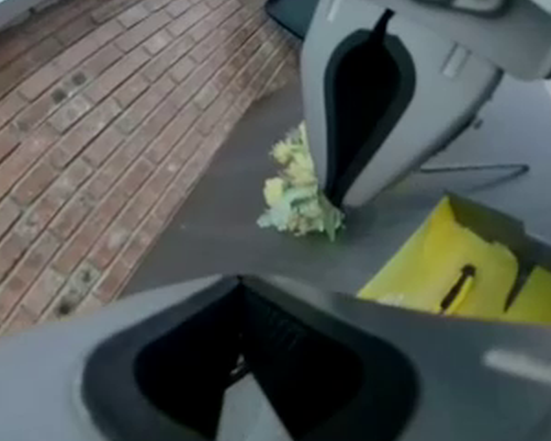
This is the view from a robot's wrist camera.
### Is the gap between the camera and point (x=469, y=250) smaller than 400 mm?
yes

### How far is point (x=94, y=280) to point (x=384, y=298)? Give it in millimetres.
635 mm

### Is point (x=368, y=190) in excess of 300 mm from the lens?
no

